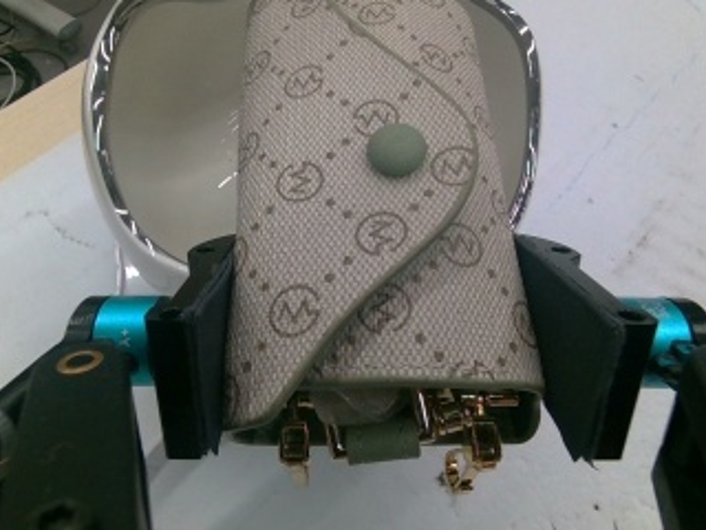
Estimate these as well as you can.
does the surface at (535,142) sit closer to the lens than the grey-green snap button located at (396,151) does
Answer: No
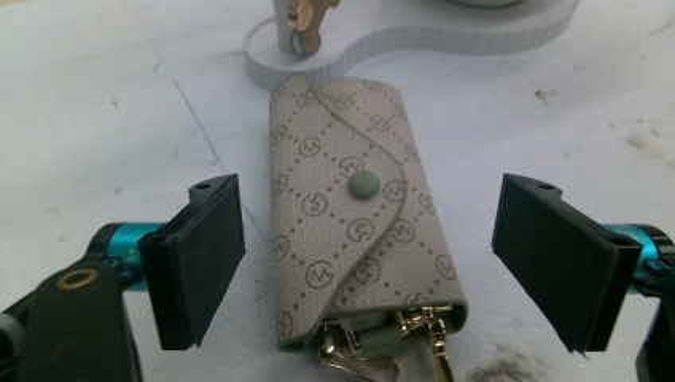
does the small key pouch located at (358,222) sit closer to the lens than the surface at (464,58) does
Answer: Yes
